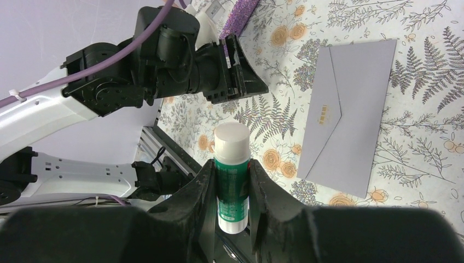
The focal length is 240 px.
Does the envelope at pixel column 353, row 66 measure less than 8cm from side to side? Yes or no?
No.
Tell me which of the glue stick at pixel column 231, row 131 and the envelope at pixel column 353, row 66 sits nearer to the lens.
The glue stick, it seems.
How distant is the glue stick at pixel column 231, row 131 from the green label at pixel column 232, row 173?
Looks like 2.2cm.
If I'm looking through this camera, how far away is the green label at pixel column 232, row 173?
About 12.2cm from the camera.
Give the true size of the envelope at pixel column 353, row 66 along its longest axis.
It's 22.0cm long.
